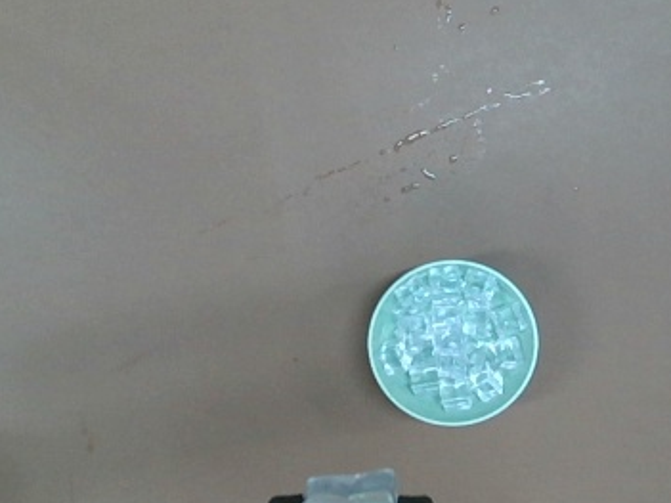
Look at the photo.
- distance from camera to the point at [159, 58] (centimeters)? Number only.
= 63.4
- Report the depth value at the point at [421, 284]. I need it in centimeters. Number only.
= 58.9
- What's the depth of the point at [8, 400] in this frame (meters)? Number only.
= 0.686
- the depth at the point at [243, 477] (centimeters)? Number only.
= 66.8
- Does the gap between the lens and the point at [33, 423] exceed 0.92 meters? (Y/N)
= N
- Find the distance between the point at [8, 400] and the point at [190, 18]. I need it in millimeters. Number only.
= 375
